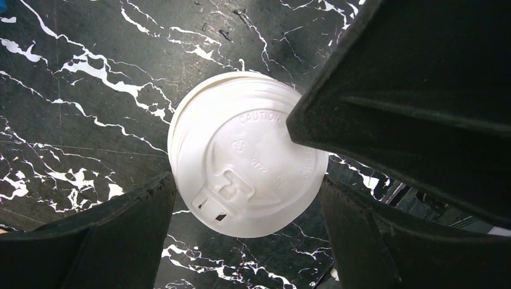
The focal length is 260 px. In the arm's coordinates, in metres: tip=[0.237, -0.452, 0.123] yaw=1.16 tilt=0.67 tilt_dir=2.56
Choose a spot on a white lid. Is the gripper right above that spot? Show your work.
White lid: at (253, 162)
Where the gripper would land: (246, 177)
Error right in the picture ≈ 0.002 m
Error up in the picture ≈ 0.014 m
Picture right, in the arm's axes = (cos(yaw), sin(yaw)) = (cos(1.16), sin(1.16)) = (0.399, 0.917)
Picture up, in the arm's axes = (-sin(yaw), cos(yaw)) = (-0.917, 0.399)
Move = error right · picture right + error up · picture up = 0.002 · (0.399, 0.917) + 0.014 · (-0.917, 0.399) = (-0.012, 0.007) m
New position = tip + move = (0.237, -0.452) + (-0.012, 0.007) = (0.225, -0.445) m
Length of the move = √((-0.012)² + 0.007²) = 0.014 m
Lined up (within 0.02 m)? 0.014 < 0.02, so yes
